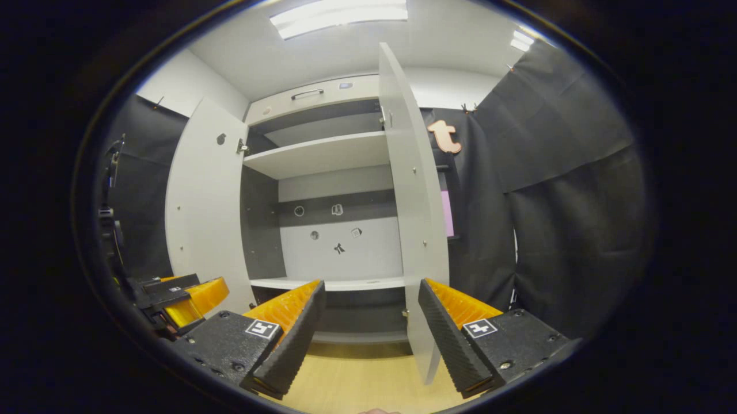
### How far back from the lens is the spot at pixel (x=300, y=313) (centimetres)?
9.4 centimetres

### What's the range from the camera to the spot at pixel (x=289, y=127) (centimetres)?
54.4 centimetres

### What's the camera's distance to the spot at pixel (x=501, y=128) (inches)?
28.8 inches

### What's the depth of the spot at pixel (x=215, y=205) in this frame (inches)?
13.3 inches

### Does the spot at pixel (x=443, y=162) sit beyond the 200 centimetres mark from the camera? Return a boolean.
False

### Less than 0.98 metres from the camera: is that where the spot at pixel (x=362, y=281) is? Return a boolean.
True

